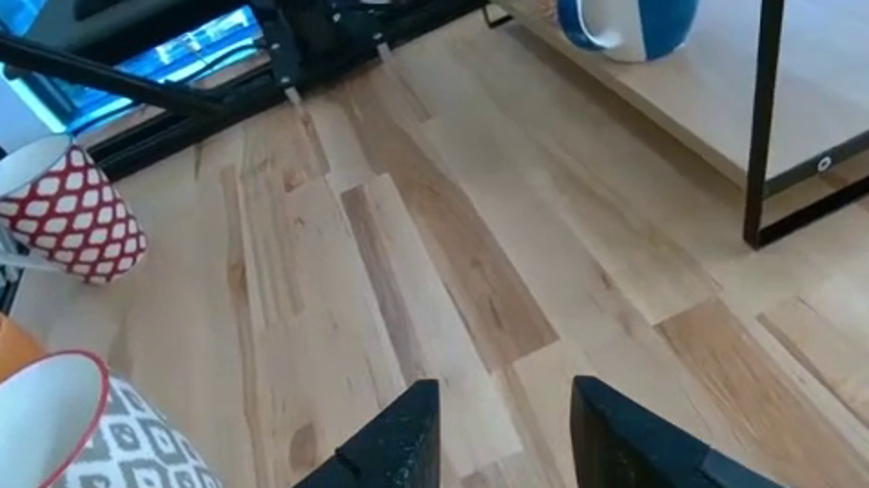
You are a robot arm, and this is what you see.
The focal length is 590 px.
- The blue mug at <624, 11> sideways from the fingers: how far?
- right by 9.5 cm
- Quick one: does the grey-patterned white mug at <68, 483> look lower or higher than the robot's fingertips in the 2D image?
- lower
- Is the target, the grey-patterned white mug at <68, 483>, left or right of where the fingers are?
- left
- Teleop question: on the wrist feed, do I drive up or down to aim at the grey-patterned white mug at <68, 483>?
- down
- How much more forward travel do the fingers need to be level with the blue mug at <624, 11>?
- 30.6 cm
